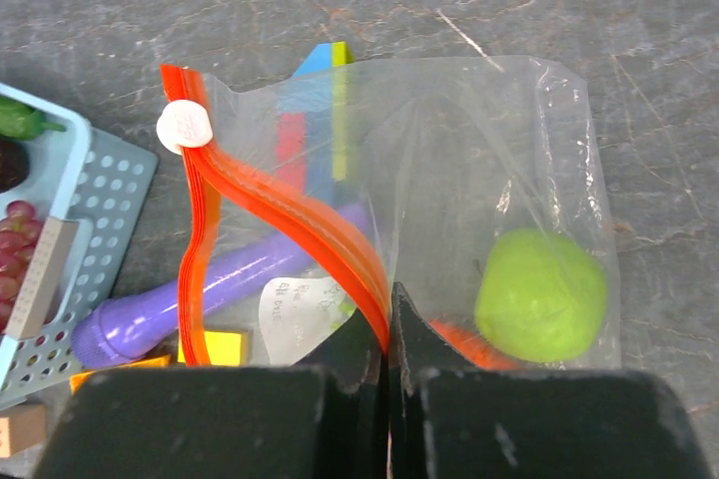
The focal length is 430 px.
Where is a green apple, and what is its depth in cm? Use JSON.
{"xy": [541, 301], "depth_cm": 28.3}
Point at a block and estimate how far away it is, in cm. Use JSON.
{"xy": [12, 429], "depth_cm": 32.6}
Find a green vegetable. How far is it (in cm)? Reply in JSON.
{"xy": [3, 117], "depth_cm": 33.4}
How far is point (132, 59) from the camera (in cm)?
35.3
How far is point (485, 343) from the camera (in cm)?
27.6
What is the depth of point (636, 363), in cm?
29.0
